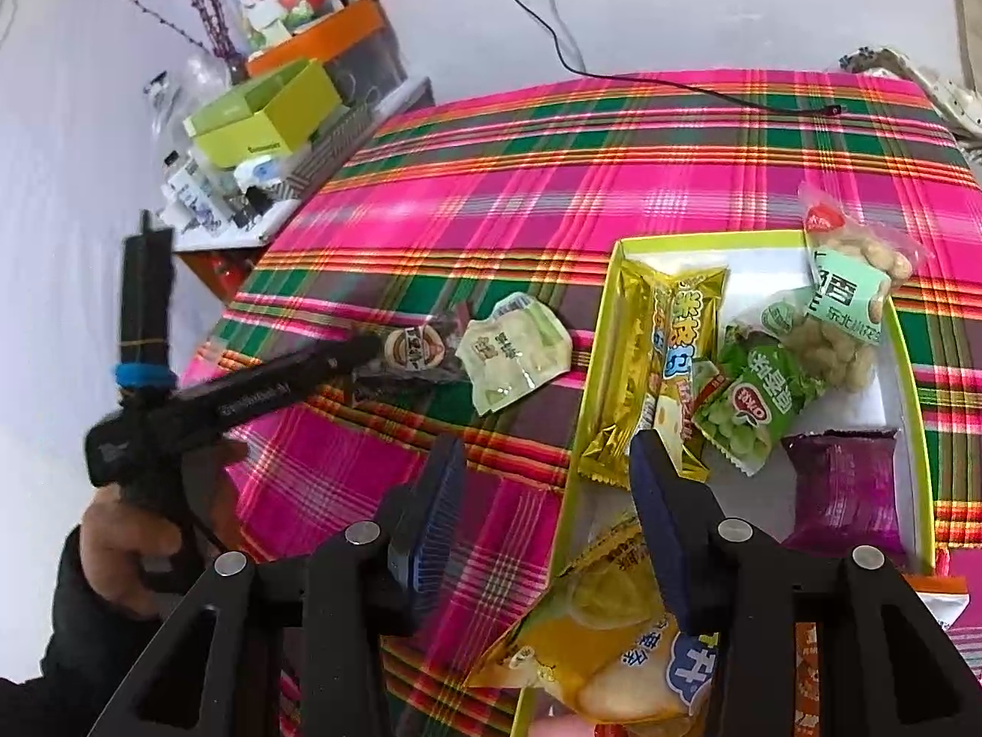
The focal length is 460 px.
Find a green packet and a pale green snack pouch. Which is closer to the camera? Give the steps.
Green packet: at (756, 389), depth ~ 17.2 cm
Pale green snack pouch: at (510, 352), depth ~ 25.9 cm
Comparison: 17.2 < 25.9
Answer: green packet
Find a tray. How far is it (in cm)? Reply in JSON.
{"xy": [769, 261], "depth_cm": 24.4}
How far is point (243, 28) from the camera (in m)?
0.638
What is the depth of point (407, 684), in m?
0.171
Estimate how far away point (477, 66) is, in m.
0.790
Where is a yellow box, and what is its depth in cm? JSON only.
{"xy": [282, 126], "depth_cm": 56.9}
